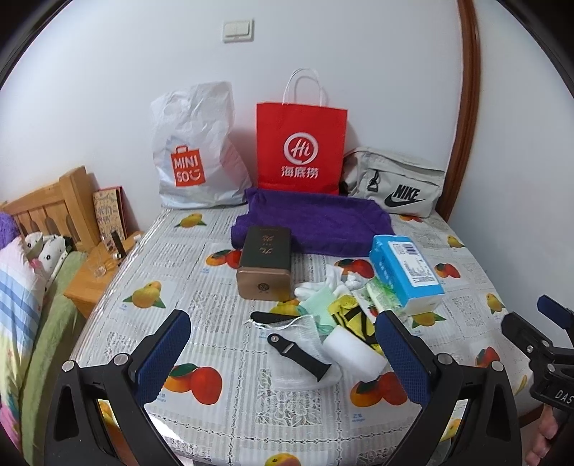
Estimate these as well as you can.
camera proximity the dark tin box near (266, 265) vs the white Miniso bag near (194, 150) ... the dark tin box
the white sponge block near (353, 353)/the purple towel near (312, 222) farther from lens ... the purple towel
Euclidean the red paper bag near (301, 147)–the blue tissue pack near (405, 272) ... 38 cm
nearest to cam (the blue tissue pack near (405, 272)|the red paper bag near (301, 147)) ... the blue tissue pack
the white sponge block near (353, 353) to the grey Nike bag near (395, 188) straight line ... 50 cm
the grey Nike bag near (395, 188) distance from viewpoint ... 55 cm
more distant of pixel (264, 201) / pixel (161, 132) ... pixel (264, 201)
